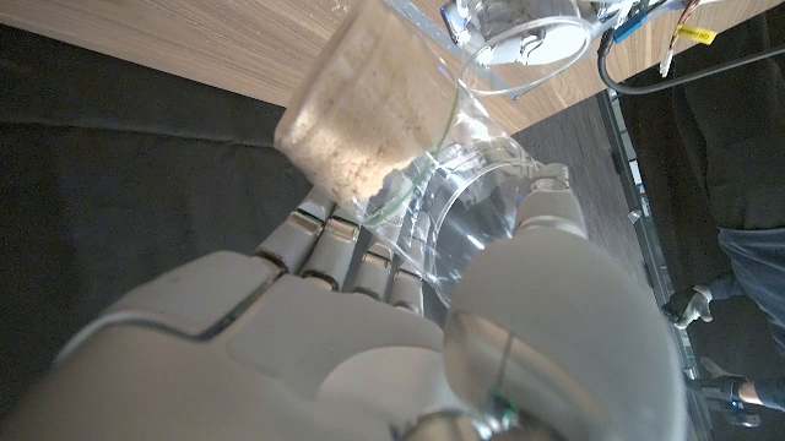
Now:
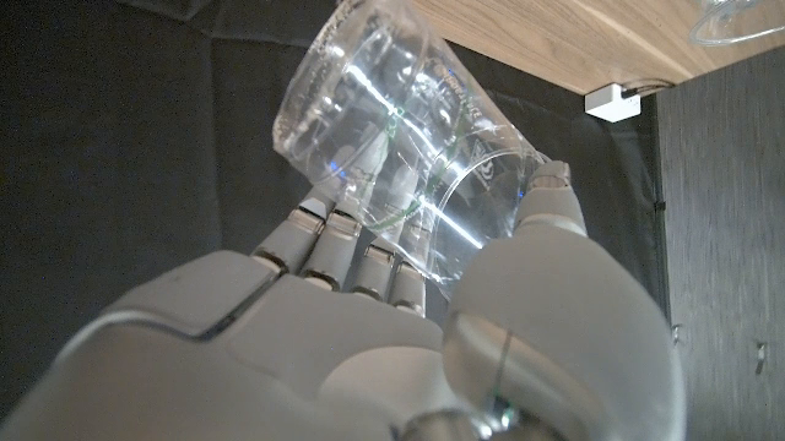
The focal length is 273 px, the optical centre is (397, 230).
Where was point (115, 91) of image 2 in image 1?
out of view
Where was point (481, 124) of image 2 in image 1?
moved
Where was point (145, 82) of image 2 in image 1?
out of view
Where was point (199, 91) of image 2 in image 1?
out of view
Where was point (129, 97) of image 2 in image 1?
out of view
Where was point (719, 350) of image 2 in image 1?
hidden
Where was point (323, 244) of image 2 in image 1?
moved
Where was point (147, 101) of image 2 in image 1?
out of view
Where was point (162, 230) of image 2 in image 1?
out of view
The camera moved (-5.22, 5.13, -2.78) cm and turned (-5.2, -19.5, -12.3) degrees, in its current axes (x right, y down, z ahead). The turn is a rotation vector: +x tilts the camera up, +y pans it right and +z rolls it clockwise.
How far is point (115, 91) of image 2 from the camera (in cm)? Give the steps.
In image 1: out of view, so can't triangulate
Depth by eye ≈ 34.7 cm
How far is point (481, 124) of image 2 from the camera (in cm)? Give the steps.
In image 1: it moved, so can't triangulate
Depth by eye ≈ 10.8 cm
